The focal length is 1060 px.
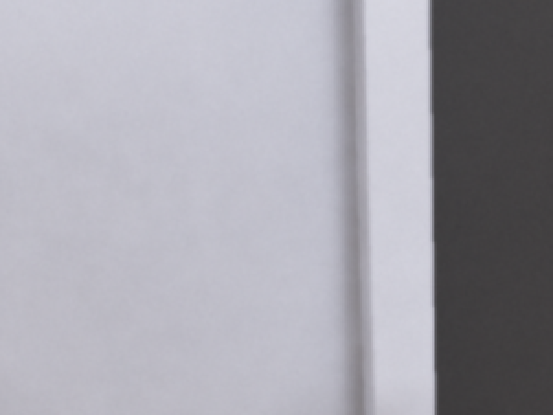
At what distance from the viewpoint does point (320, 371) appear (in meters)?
0.15

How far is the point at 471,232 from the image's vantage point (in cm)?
15.4

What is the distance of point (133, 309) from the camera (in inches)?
5.90

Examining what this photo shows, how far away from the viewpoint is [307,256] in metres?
0.15

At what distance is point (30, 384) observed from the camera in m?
0.15

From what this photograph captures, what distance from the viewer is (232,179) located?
0.478ft

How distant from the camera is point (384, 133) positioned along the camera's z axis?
0.450 ft
